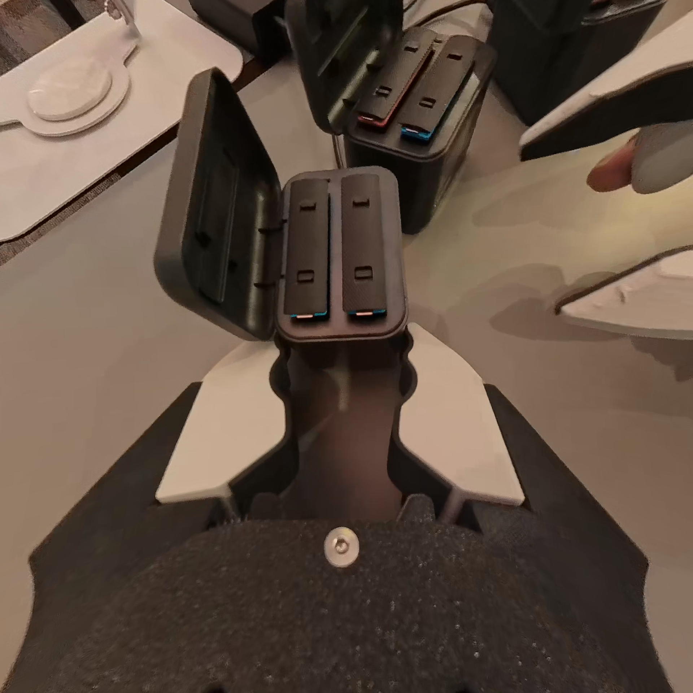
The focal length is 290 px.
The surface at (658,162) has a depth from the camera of 11 cm.
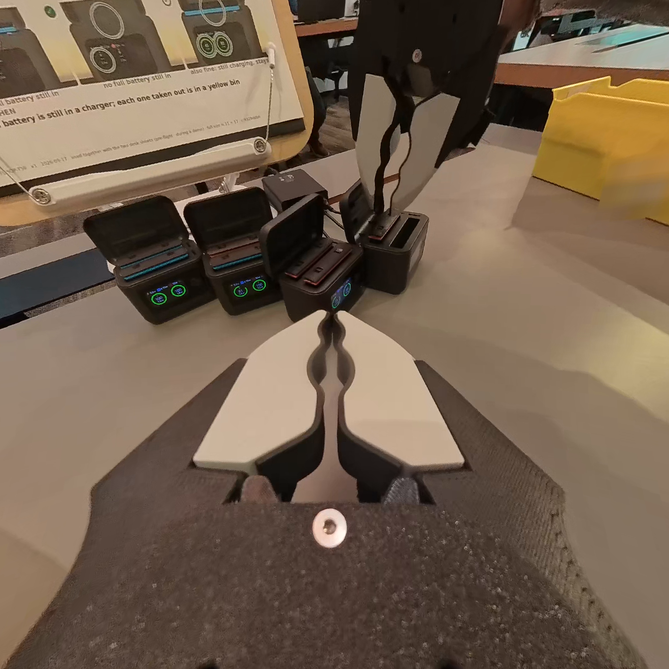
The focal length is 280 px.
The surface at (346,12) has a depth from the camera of 173 cm.
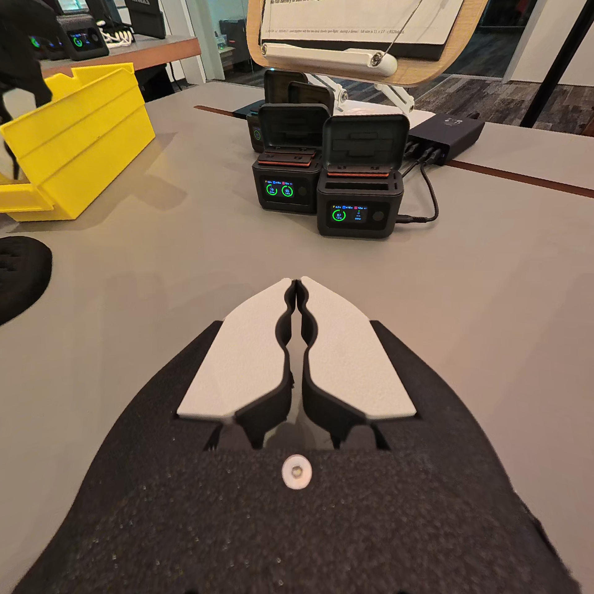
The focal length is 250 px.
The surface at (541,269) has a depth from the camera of 21 cm.
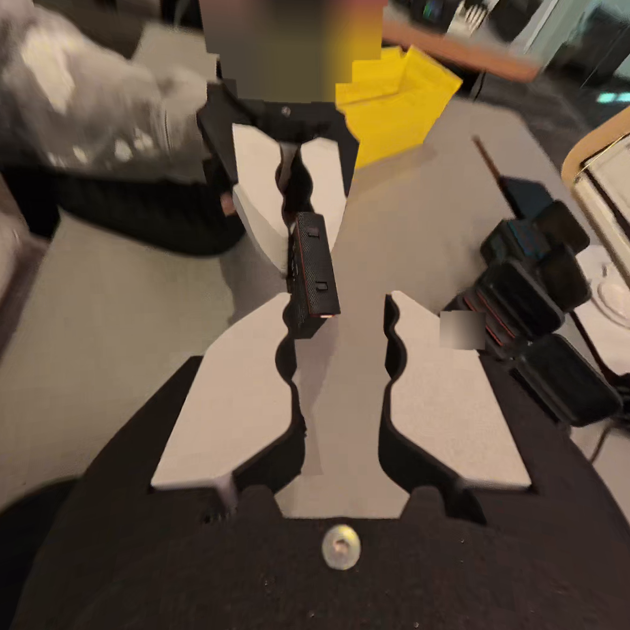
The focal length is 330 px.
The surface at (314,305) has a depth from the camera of 15 cm.
